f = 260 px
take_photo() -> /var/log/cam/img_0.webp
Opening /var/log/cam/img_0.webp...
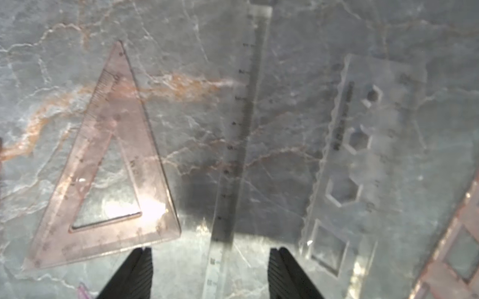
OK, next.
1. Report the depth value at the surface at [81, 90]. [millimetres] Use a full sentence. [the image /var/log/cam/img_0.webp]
By my estimate, the surface at [81, 90] is 105 mm from the camera.
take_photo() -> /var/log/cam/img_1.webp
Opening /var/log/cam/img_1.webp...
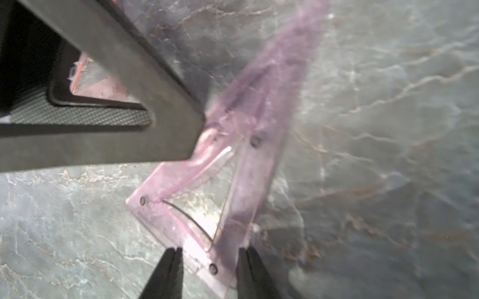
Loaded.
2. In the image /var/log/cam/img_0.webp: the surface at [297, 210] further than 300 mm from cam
No
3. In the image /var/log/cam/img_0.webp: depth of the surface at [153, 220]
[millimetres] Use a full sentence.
From the lens, the surface at [153, 220] is about 120 mm away.
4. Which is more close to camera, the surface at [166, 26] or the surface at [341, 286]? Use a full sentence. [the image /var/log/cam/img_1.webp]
Out of the surface at [166, 26] and the surface at [341, 286], closest to the camera is the surface at [341, 286].
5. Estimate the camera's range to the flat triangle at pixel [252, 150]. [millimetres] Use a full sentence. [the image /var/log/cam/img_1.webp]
The depth of the flat triangle at pixel [252, 150] is 101 mm.
